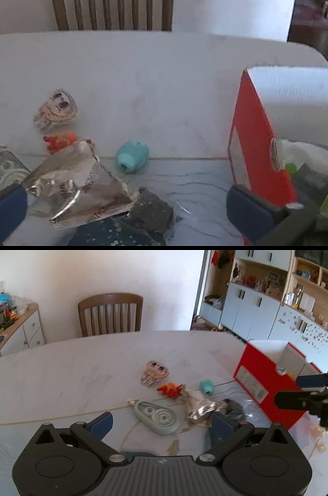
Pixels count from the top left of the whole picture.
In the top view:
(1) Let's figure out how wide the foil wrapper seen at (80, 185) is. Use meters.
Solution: 0.07m
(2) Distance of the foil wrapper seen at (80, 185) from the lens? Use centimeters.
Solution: 27cm
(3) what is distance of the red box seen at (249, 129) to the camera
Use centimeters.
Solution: 27cm
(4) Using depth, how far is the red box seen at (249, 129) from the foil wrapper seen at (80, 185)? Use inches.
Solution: 6in
